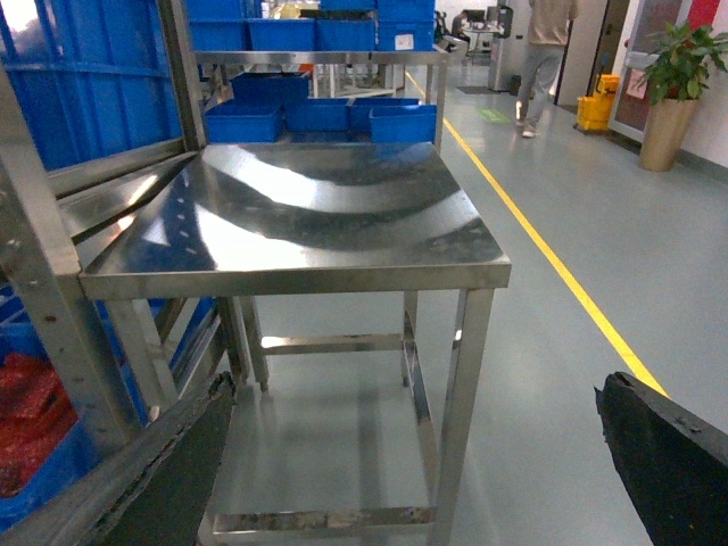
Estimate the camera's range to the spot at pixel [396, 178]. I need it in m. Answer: around 0.883 metres
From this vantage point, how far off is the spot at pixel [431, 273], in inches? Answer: around 22.8 inches
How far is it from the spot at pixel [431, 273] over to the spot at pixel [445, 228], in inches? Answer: around 5.1 inches
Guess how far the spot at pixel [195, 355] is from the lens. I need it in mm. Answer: around 1203 millimetres
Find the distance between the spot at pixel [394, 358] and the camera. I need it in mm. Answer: around 1624 millimetres
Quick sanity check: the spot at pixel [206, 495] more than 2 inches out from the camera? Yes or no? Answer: yes
